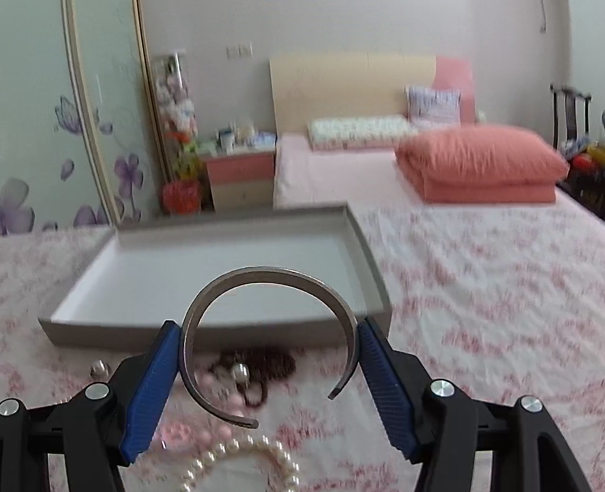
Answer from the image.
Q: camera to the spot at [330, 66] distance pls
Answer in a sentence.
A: The spot at [330, 66] lies at roughly 6.4 ft from the camera.
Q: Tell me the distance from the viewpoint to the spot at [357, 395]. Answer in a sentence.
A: Judging by eye, the spot at [357, 395] is 0.7 ft from the camera.
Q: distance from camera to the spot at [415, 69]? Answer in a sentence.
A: Seen from the camera, the spot at [415, 69] lies at a depth of 6.4 ft.
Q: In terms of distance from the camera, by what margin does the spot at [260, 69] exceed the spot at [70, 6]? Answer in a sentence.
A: Seen from the camera, the spot at [260, 69] lies further off than the spot at [70, 6] by about 3.4 ft.
